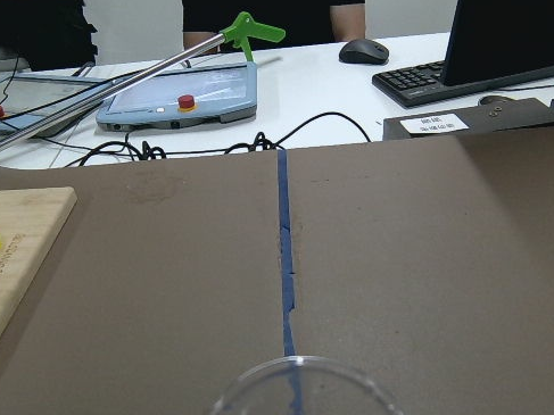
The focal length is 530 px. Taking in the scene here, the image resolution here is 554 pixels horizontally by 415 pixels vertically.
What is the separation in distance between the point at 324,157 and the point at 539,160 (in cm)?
23.2

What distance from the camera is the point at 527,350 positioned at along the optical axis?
377 mm

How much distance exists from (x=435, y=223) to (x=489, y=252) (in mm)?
59

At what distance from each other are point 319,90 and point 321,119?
129 millimetres

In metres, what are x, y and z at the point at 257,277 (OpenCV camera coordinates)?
(-0.017, 0.062, 0.459)

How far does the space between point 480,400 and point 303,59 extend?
37.92 inches

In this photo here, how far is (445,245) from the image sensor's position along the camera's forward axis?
478 mm

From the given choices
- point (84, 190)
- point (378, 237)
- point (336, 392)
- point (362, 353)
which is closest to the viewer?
point (336, 392)

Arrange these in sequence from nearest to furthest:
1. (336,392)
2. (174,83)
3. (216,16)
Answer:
(336,392) < (174,83) < (216,16)

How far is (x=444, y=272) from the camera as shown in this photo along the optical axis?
0.448m

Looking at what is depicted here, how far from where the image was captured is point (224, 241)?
50.4 centimetres

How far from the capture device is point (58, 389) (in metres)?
0.373

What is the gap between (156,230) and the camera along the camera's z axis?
0.526 m

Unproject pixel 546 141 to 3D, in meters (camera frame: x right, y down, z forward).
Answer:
(0.307, -0.075, 0.613)

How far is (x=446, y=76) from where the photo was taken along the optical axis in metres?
0.666

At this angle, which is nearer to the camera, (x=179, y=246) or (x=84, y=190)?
(x=179, y=246)

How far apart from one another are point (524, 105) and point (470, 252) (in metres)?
0.405

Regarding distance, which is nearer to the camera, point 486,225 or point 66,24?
point 486,225

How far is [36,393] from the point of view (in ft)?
1.219

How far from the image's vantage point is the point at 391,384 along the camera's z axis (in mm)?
359

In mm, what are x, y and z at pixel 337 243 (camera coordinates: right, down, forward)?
(56, 34, 489)

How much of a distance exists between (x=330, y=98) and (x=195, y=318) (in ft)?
2.212

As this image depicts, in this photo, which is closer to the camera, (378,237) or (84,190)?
(378,237)
